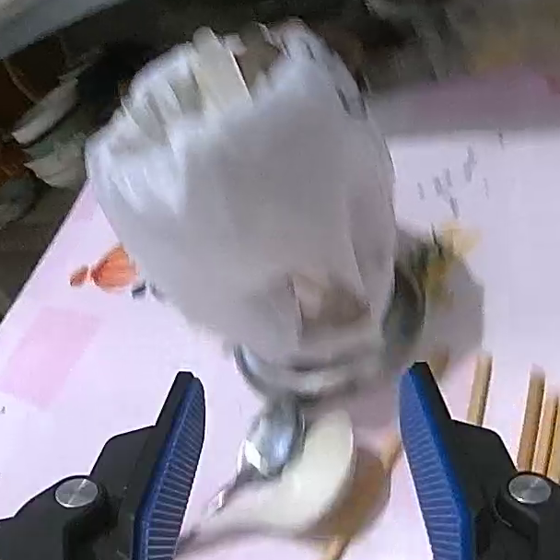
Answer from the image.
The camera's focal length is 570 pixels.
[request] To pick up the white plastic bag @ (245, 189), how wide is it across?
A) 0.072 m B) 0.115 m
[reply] B)
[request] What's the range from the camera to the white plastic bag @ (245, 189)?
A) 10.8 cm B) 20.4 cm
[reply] B)
